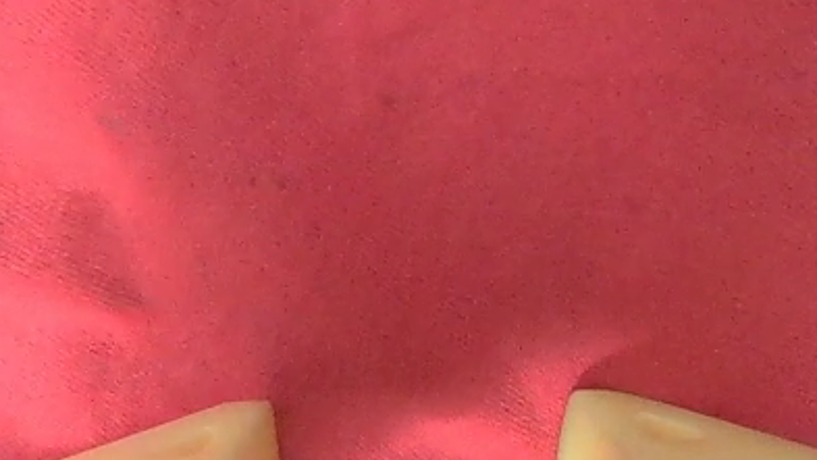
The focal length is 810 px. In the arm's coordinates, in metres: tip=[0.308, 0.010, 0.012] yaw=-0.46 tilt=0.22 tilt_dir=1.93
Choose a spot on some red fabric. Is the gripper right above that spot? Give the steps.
Red fabric: pixel (406, 36)
Spot straight below the gripper: (426, 431)
Error right in the image: about -0.002 m
Error up in the image: about 0.046 m
Image right, in the arm's axes = (cos(yaw), sin(yaw)) = (cos(-0.46), sin(-0.46)) = (0.896, -0.444)
Image up, in the arm's axes = (-sin(yaw), cos(yaw)) = (0.444, 0.896)
Move = error right * image right + error up * image up = -0.002 * (0.896, -0.444) + 0.046 * (0.444, 0.896) = (0.019, 0.042) m
Target = tip + move = (0.308, 0.010) + (0.019, 0.042) = (0.327, 0.052) m
Length of the move = sqrt(0.019^2 + 0.042^2) = 0.046 m
Lined up (within 0.02 m)? 0.046 >= 0.02, so no
